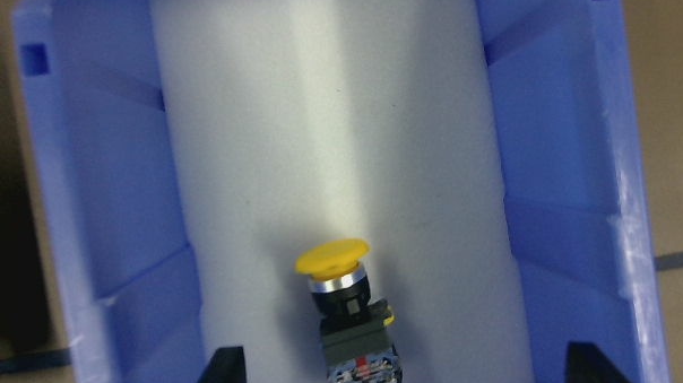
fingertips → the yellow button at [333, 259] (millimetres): 103
